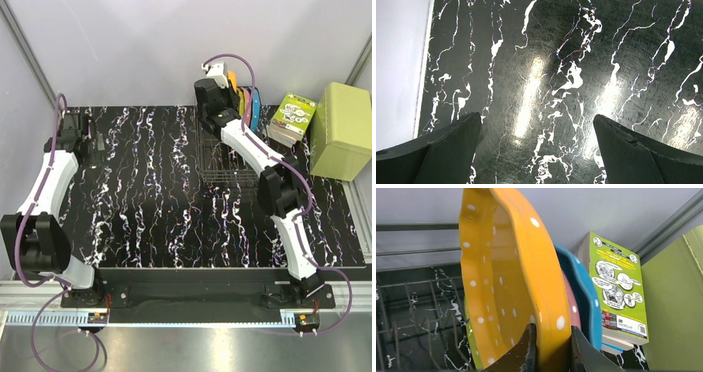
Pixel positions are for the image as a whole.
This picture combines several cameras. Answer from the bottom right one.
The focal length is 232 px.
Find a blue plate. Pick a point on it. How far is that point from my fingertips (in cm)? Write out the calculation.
Where the fingertips would meet: at (555, 331), depth ~ 14.9 cm
Blue plate: at (582, 304), depth ~ 21.9 cm
Ahead = object depth - fingertip depth = 21.9 - 14.9 = 7.0 cm
Right of the fingertips ~ 2.5 cm
Down from the fingertips ~ -1.6 cm
Total distance = sqrt(ahead**2 + right**2 + down**2) = sqrt(7.0**2 + 2.5**2 + (-1.6)**2) = 7.6 cm
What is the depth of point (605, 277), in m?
0.419
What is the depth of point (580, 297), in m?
0.220
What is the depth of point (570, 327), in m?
0.131
